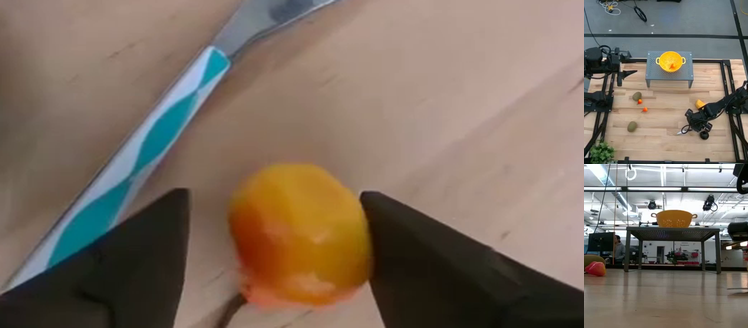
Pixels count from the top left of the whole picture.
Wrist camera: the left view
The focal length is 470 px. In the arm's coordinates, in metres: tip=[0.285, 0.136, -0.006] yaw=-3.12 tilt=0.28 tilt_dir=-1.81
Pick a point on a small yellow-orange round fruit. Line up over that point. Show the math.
Small yellow-orange round fruit: pixel (300, 233)
Spot straight below the gripper: (287, 208)
Gap right in the picture ≈ 0.000 m
Gap up in the picture ≈ 0.000 m
Picture right, in the arm's axes = (cos(yaw), sin(yaw)) = (cos(-3.12), sin(-3.12)) = (-1.000, -0.022)
Picture up, in the arm's axes = (-sin(yaw), cos(yaw)) = (0.022, -1.000)
Move = gap right × picture right + gap up × picture up = 0.000 × (-1.000, -0.022) + 0.000 × (0.022, -1.000) = (0.000, 0.000) m
Target = tip + move = (0.285, 0.136) + (0.000, 0.000) = (0.285, 0.136) m
Length of the move = √(0.000² + 0.000²) = 0.000 m
Lined up before the move (within 0.02 m)? 0.000 < 0.02, so yes
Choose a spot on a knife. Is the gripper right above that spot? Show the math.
Knife: pixel (216, 69)
Spot straight below the gripper: (287, 208)
Gap right in the picture ≈ -0.016 m
Gap up in the picture ≈ 0.031 m
Picture right, in the arm's axes = (cos(yaw), sin(yaw)) = (cos(-3.12), sin(-3.12)) = (-1.000, -0.022)
Picture up, in the arm's axes = (-sin(yaw), cos(yaw)) = (0.022, -1.000)
Move = gap right × picture right + gap up × picture up = -0.016 × (-1.000, -0.022) + 0.031 × (0.022, -1.000) = (0.017, -0.031) m
Target = tip + move = (0.285, 0.136) + (0.017, -0.031) = (0.302, 0.105) m
Length of the move = √(0.017² + (-0.031)²) = 0.035 m
Lined up (within 0.02 m)? 0.035 ≥ 0.02, so no
